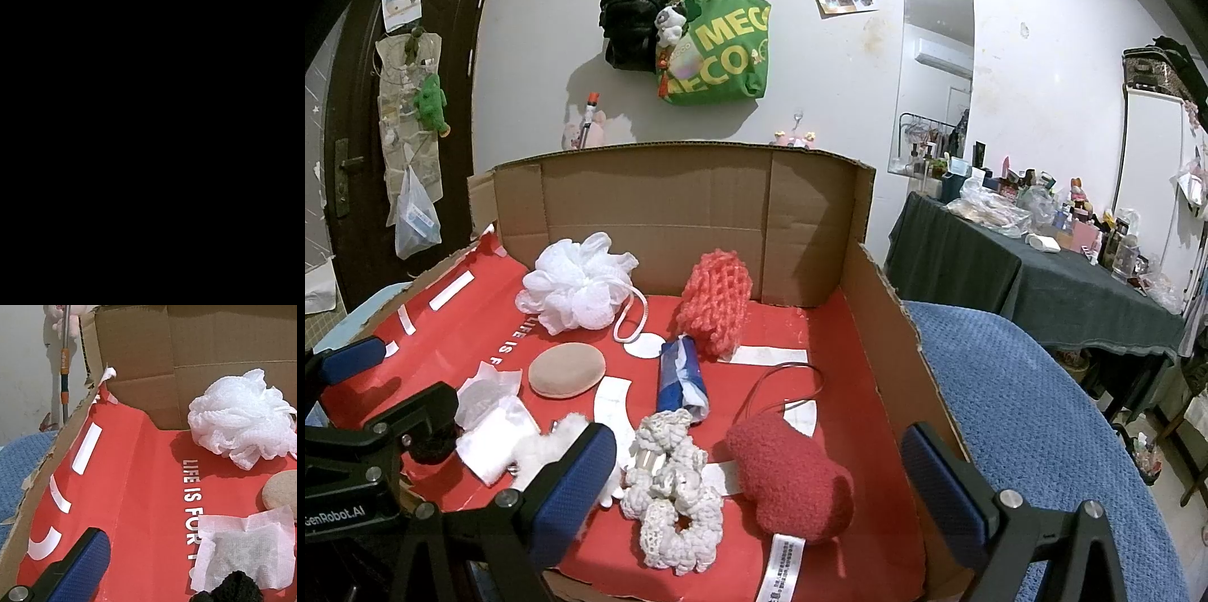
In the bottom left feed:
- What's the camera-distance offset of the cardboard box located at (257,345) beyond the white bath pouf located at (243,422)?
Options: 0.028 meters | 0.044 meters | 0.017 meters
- 0.044 meters
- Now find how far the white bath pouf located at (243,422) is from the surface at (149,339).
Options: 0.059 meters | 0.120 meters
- 0.120 meters
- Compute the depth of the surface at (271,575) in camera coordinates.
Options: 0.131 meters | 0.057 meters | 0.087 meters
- 0.131 meters
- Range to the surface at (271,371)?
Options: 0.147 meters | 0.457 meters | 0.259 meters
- 0.259 meters
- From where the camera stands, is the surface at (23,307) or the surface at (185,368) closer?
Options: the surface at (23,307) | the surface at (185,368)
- the surface at (185,368)
